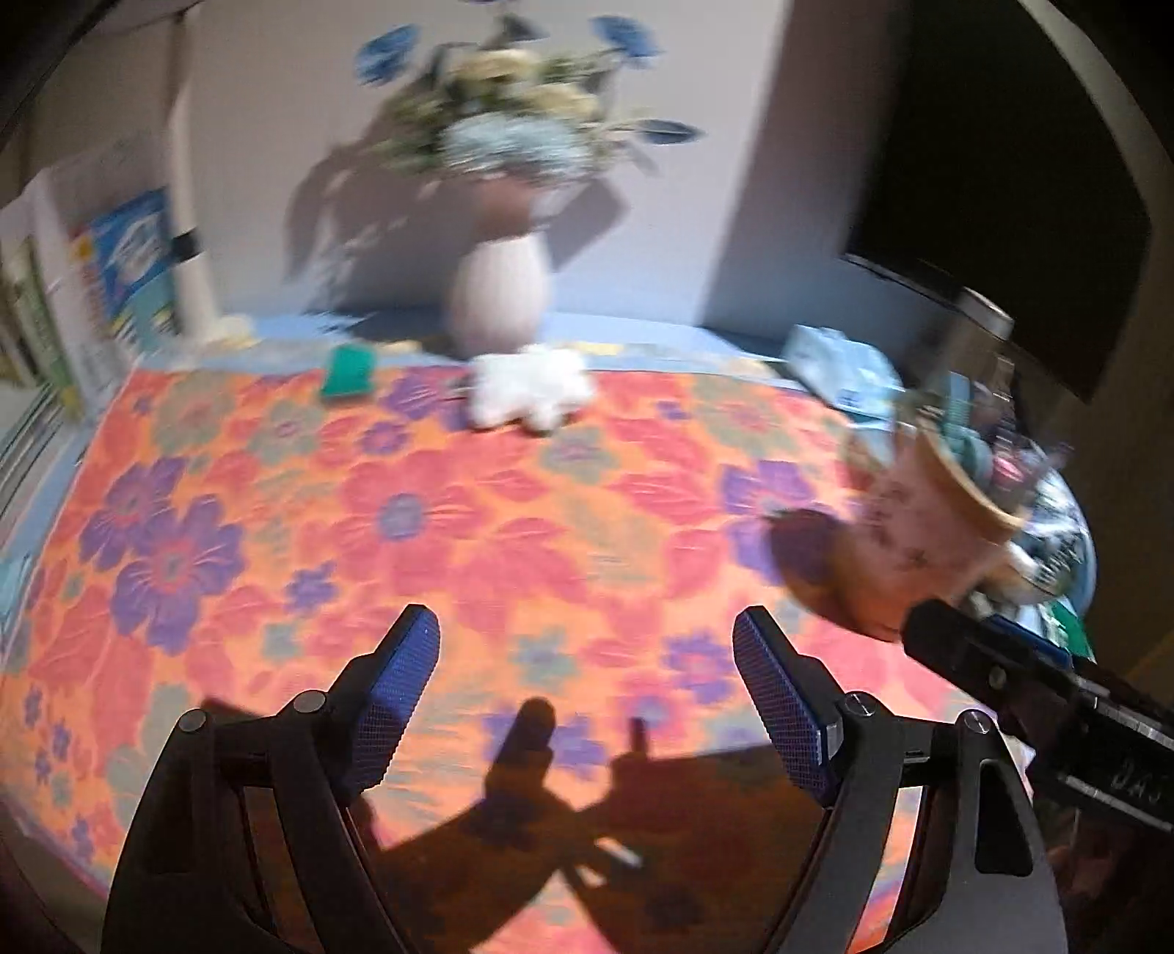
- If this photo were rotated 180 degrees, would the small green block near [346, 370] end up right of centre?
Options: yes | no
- yes
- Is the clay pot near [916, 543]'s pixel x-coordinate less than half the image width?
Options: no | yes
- no
